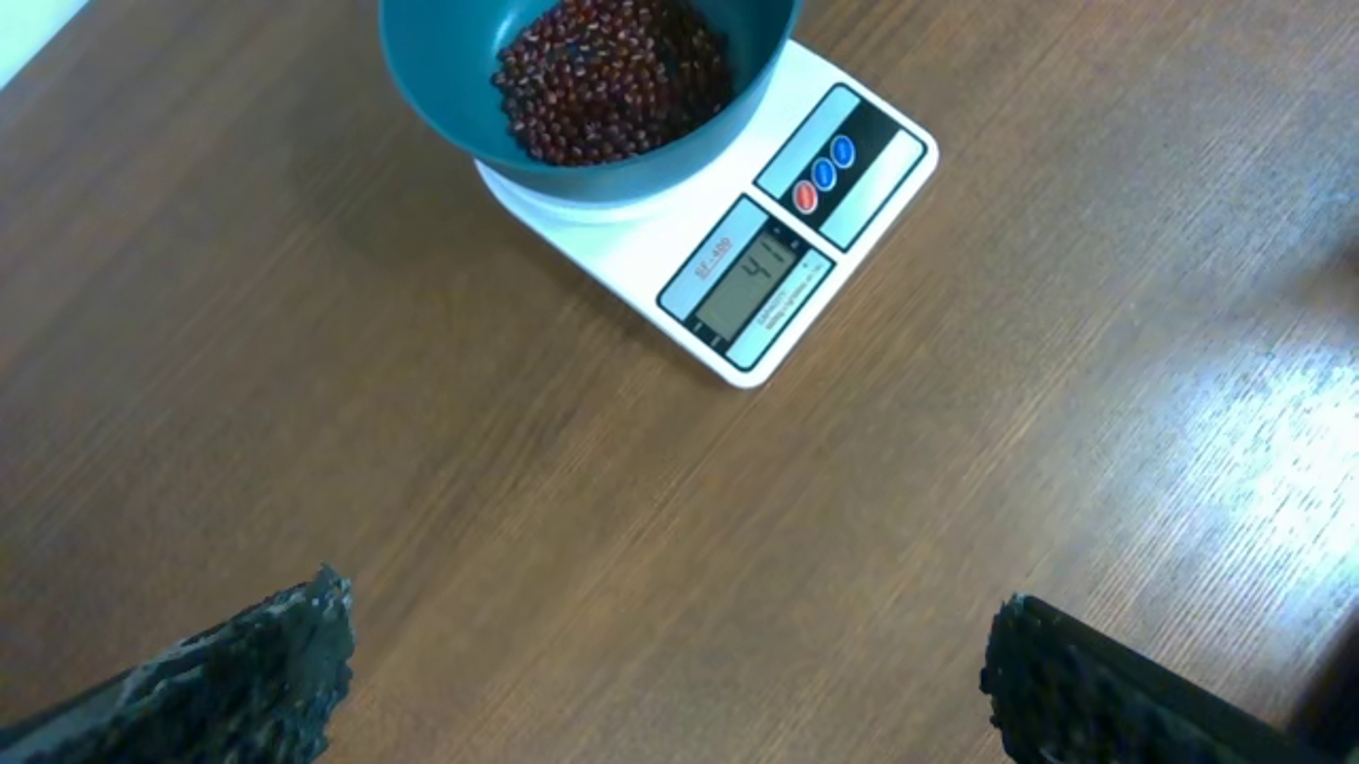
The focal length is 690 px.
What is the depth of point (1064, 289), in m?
0.32
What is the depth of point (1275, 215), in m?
0.32
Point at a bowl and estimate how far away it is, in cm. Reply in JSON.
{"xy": [446, 35], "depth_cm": 30.4}
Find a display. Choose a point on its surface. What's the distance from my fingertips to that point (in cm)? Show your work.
Where the fingertips would meet: at (674, 627), depth ≈ 9.5 cm
Display: at (767, 262), depth ≈ 32.2 cm
Ahead = object depth − fingertip depth = 32.2 − 9.5 = 22.7 cm
Right of the fingertips ≈ 4.1 cm
Down from the fingertips ≈ -9.0 cm
Total distance = √(ahead² + right² + down²) = √(22.7² + 4.1² + (-9.0)²) = 24.8 cm
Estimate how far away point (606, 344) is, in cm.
34.2
